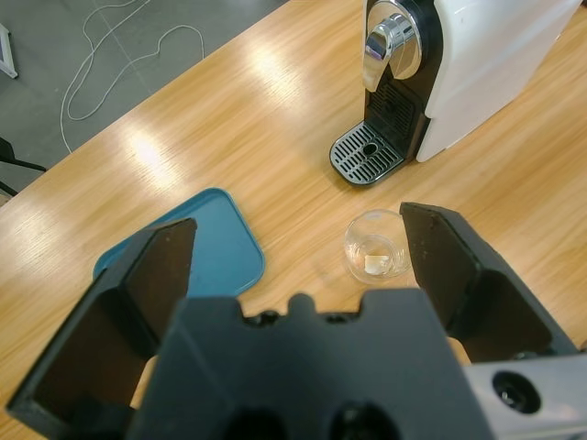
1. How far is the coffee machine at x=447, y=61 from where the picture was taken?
21.1 centimetres
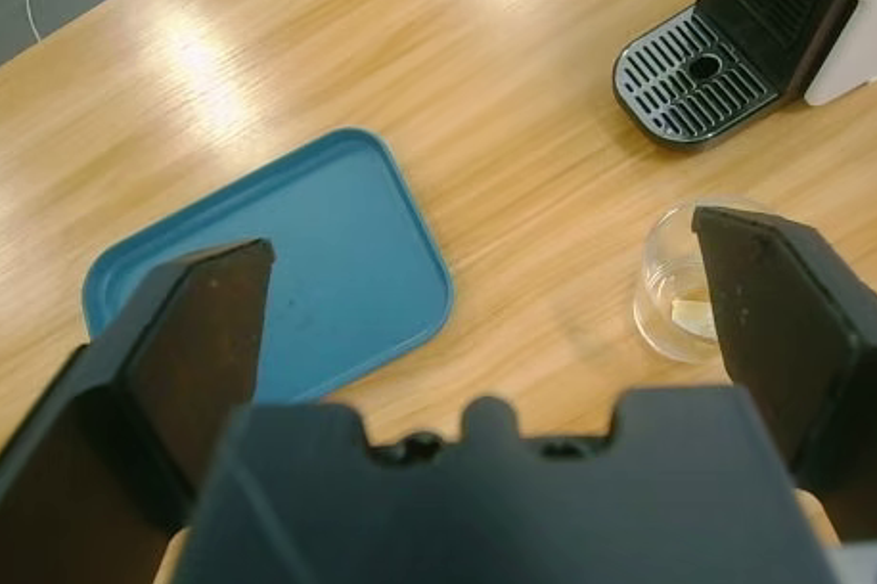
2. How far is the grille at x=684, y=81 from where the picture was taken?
35.3 centimetres
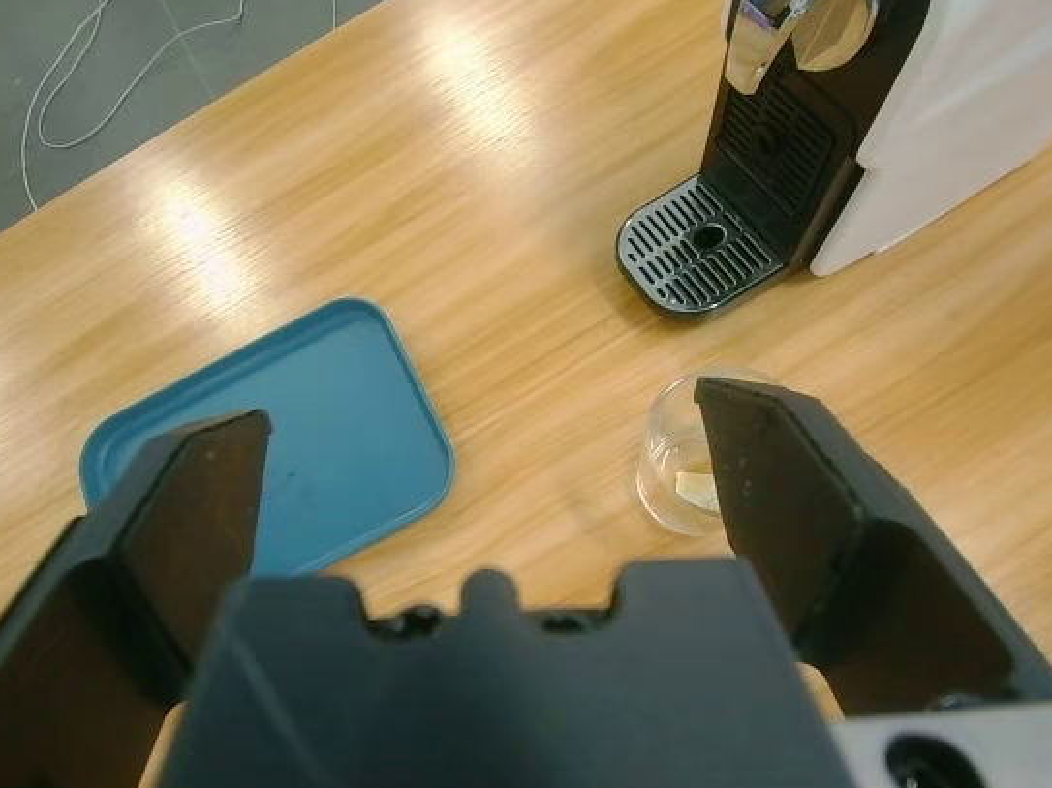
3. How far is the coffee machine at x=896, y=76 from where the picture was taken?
21.5 centimetres
